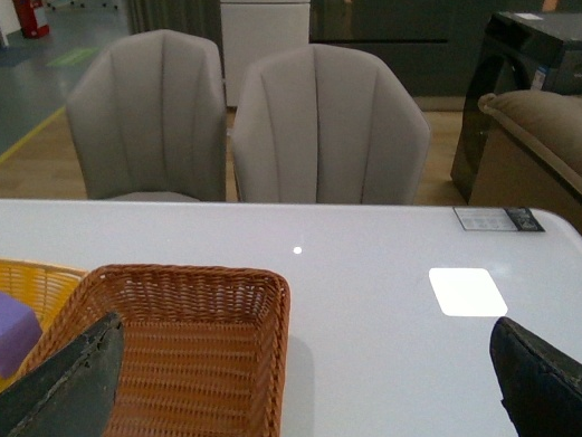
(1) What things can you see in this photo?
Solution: I can see a white table, a brown woven basket, a yellow container with something purple in it, a white square, a small label-like strip, two grey chairs, and a dark boxy item and a brown cushion-like item in the background.
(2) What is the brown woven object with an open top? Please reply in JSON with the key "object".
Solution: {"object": "basket"}
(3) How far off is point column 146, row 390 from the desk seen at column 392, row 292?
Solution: 34.8 cm
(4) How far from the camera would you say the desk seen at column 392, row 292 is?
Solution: 62.6 cm
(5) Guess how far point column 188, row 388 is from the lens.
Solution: 45.5 cm
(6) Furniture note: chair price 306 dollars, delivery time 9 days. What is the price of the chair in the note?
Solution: 306 dollars
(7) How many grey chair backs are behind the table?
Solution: There are two grey chair backs behind the table.
